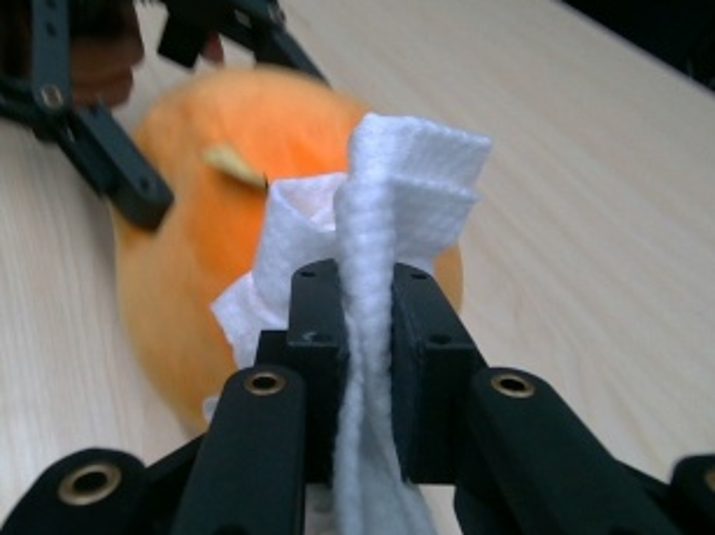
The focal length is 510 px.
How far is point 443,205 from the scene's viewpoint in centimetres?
11.7

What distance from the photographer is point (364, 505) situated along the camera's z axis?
78 millimetres

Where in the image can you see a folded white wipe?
[392, 205]

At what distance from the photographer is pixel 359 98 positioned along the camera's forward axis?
0.363 metres

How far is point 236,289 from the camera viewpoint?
0.105m

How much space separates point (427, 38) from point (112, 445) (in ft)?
1.345

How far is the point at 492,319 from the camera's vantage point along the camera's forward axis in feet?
0.835

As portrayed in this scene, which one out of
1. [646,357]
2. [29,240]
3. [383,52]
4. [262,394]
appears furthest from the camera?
[383,52]

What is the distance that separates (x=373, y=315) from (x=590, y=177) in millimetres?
313

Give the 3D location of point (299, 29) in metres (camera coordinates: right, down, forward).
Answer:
(-0.049, -0.198, 0.415)

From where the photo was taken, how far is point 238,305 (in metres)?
0.103

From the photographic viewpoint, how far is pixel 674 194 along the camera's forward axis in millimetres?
362

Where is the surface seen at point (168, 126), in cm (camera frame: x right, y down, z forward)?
(-5.8, -4.4, 15.1)

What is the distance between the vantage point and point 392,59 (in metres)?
0.411

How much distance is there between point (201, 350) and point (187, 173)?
0.170ft

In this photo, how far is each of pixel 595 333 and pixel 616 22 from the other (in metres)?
1.574

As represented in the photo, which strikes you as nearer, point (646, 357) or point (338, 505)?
point (338, 505)

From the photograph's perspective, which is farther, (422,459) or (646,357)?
(646,357)
